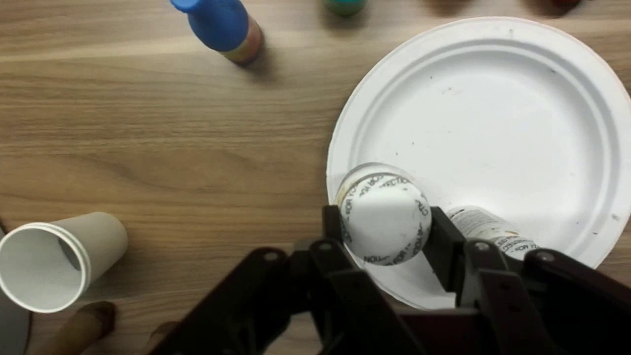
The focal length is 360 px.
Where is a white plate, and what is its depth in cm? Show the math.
Pixel: (489, 107)
Opposite edges: (473, 204), (519, 19)
Size in the image = √((519 - 473)² + (204 - 19)²) = 191 px
True size ≈ 13.3 cm
Distance from the camera = focal length × true size / size in the image = 360 × 13.3 / 191 = 25.1 cm
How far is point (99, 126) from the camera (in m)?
0.289
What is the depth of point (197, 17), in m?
0.185
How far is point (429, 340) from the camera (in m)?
0.086
